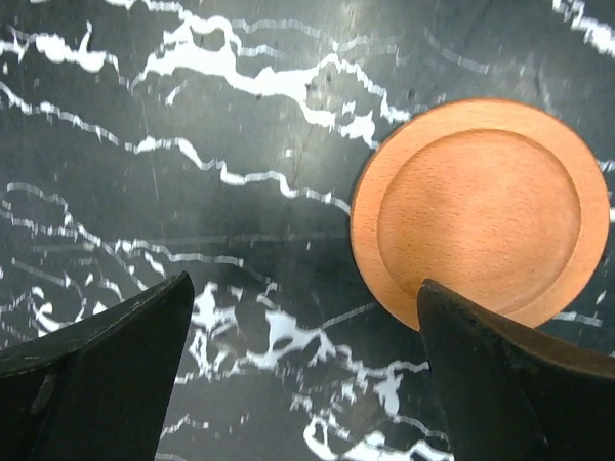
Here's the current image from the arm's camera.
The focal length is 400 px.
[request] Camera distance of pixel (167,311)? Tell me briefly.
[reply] The camera is 12.4cm from pixel (167,311).
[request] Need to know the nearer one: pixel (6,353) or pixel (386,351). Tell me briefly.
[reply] Looks like pixel (6,353).
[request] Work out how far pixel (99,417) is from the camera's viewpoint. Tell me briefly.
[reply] That's 8.4cm.
